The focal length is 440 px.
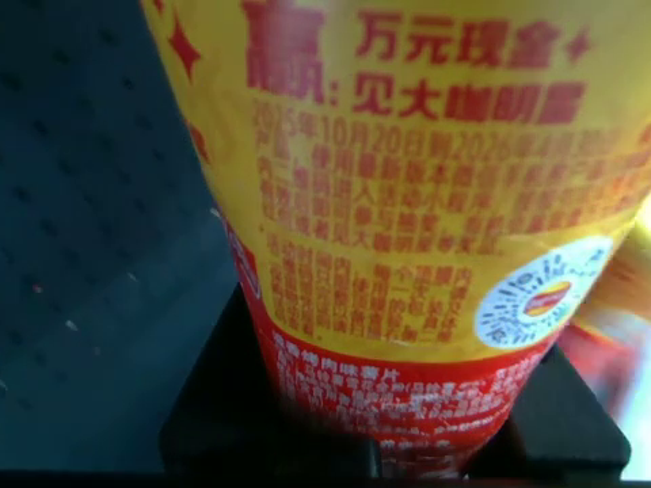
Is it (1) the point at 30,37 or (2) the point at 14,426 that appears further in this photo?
(2) the point at 14,426

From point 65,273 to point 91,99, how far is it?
0.105m

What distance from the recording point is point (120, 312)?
313 millimetres

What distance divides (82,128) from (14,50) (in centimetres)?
4.6

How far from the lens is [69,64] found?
0.681 ft

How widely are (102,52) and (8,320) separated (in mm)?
156

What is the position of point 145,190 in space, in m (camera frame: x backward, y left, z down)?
(-0.280, 0.113, -0.033)

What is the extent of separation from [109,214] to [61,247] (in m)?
0.032

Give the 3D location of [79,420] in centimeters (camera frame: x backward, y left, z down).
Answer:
(-31.5, 17.6, 12.7)

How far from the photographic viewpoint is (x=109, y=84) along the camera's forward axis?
0.227 m

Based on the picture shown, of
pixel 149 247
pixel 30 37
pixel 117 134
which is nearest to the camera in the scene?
pixel 30 37

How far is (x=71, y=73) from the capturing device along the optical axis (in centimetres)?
21.0

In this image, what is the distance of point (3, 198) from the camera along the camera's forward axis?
8.40 inches

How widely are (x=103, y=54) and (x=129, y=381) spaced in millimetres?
229

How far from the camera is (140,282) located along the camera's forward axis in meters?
0.316

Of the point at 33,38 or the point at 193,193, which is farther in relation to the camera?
the point at 193,193

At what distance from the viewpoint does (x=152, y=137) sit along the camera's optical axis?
264 mm

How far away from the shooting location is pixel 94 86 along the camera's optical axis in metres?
0.222

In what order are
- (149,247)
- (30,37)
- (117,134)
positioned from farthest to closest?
(149,247) → (117,134) → (30,37)

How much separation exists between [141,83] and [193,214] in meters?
0.107

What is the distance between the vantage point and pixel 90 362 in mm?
308

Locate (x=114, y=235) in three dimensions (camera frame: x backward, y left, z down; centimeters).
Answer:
(-27.8, 13.2, -0.5)
